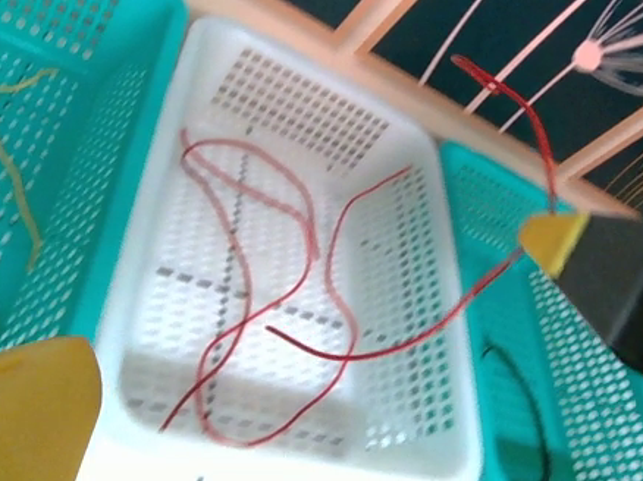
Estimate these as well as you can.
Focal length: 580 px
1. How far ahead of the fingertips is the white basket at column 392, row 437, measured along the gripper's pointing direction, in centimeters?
23 centimeters
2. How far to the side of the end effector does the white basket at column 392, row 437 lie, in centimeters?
1 centimeter to the right
